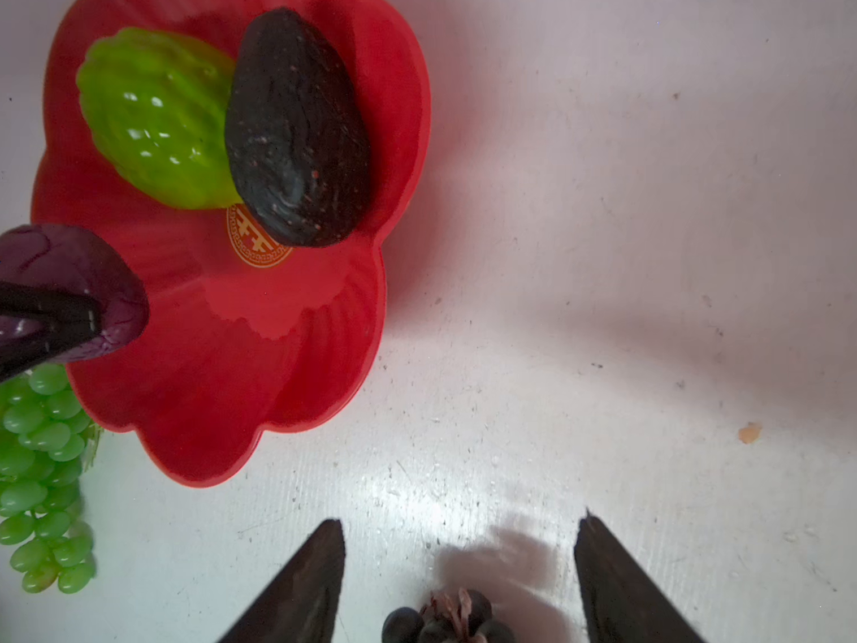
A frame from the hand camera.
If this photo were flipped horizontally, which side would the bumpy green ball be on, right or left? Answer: right
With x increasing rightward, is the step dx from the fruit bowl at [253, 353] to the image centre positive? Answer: yes
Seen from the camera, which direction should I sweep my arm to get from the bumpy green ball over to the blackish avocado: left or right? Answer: right
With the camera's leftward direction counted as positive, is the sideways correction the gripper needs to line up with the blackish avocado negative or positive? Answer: positive
